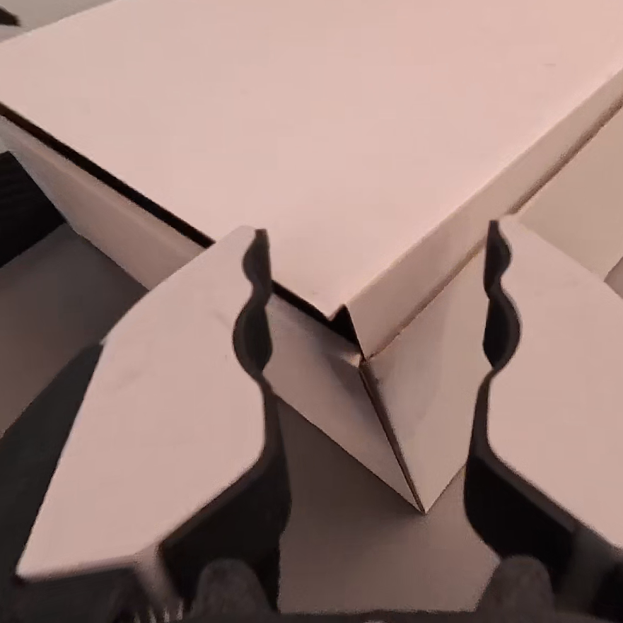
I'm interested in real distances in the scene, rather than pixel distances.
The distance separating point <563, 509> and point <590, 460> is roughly 9mm.
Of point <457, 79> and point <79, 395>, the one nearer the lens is point <79, 395>.
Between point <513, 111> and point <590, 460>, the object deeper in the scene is point <513, 111>.
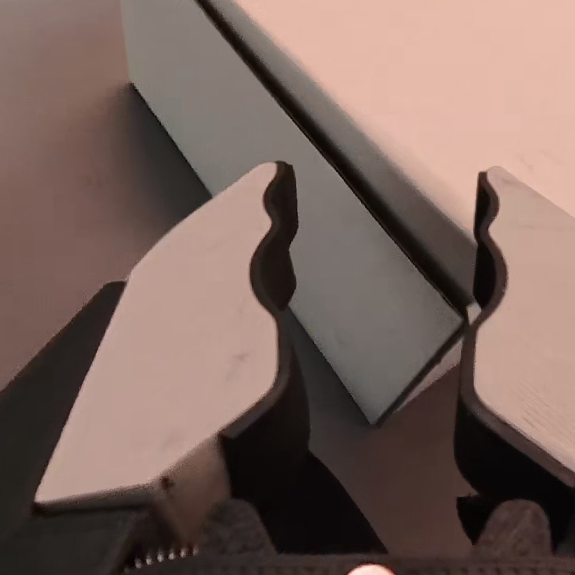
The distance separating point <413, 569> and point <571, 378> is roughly 34mm.
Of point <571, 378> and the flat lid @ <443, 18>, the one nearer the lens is point <571, 378>.
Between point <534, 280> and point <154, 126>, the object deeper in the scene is point <154, 126>.
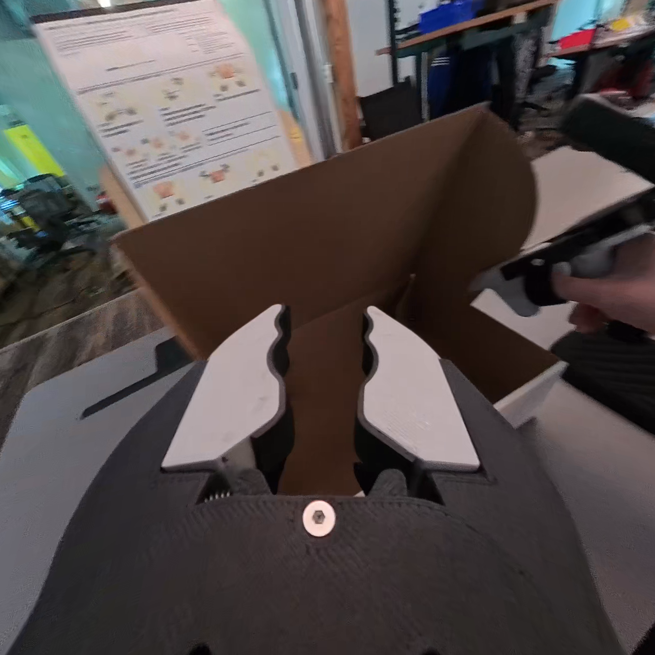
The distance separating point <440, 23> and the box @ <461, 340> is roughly 2467mm.
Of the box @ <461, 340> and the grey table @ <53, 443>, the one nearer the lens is the box.
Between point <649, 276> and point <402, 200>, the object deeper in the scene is point <402, 200>.
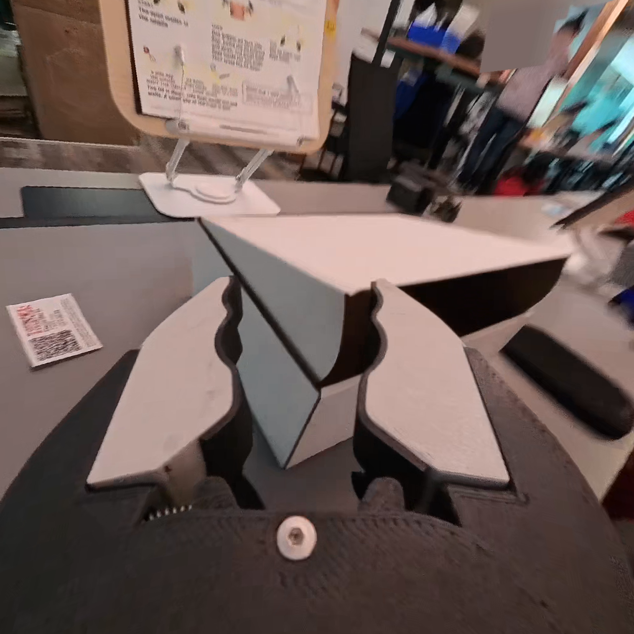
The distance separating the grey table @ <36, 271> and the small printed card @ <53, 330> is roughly 97mm.
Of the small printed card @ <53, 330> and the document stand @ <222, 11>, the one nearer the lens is the small printed card.
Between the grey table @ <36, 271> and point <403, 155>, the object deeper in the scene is point <403, 155>.
